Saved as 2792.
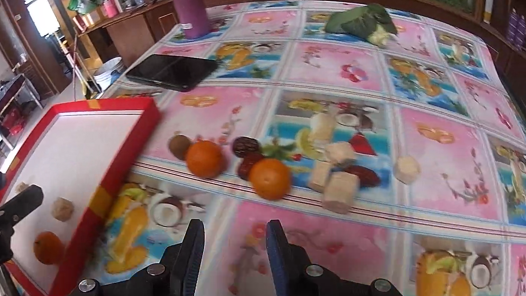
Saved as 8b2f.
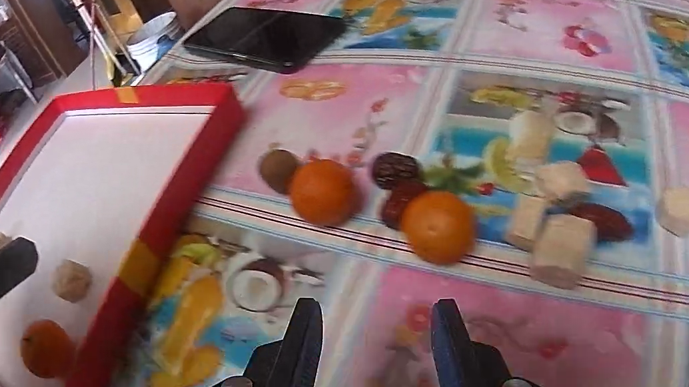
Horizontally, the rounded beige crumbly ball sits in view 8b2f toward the left.
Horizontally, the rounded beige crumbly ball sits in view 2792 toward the left.
